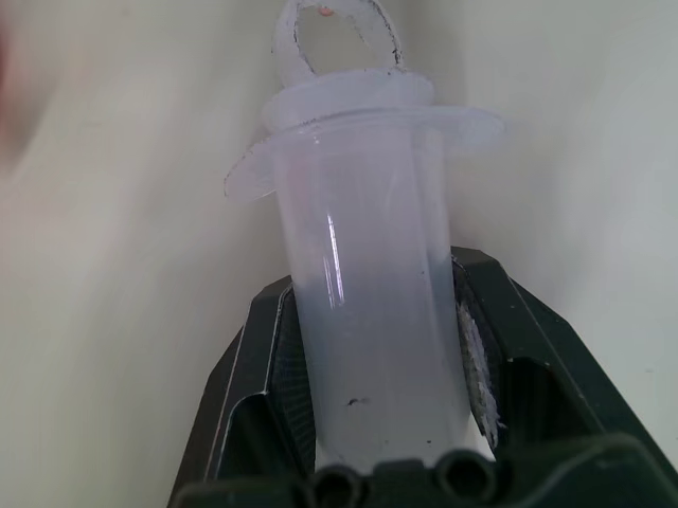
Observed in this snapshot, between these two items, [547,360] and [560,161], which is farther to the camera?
[560,161]

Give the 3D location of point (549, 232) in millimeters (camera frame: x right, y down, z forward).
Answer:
(49, -5, 95)

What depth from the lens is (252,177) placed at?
89mm

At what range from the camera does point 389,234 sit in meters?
0.07

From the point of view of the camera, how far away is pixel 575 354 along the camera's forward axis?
0.06 meters

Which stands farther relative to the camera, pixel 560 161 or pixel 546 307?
pixel 560 161

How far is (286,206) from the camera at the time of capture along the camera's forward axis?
0.267ft

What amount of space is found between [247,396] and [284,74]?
0.203 feet

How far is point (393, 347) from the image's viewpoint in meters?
0.07

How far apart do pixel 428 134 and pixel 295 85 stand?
0.03m

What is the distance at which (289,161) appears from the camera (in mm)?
78

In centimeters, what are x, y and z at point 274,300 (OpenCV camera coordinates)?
(-1.1, 0.9, 8.1)

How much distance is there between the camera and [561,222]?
0.312 ft

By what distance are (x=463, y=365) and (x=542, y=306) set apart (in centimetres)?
2.1

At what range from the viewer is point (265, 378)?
64mm

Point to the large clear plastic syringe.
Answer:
[372, 318]
